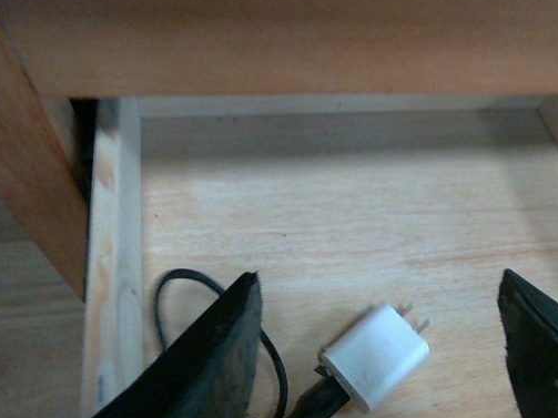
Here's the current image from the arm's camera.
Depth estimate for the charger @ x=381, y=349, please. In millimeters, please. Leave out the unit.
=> 243
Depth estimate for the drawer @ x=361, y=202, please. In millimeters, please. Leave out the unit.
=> 318
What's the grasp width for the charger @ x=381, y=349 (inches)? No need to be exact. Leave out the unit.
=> 2
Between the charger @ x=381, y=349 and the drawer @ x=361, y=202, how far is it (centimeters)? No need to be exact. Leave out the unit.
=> 11
